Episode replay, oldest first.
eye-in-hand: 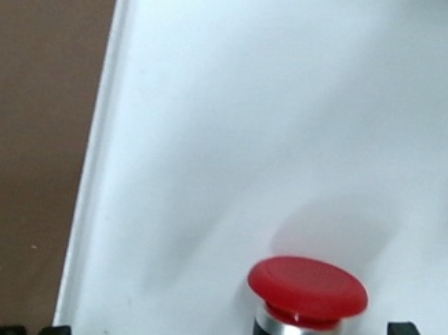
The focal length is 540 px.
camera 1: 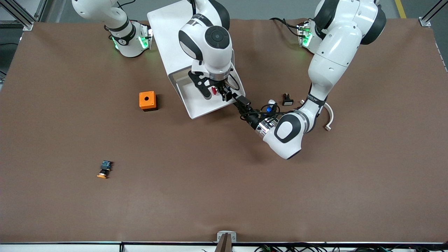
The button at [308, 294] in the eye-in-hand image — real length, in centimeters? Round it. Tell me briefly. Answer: Best guess, 5 cm.
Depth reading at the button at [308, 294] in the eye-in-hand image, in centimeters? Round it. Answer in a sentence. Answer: It's 23 cm away.
